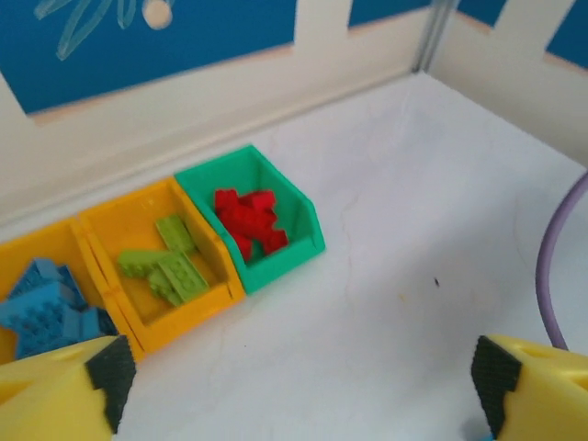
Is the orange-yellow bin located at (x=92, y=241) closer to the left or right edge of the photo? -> left
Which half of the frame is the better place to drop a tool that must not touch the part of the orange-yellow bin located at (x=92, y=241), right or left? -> right
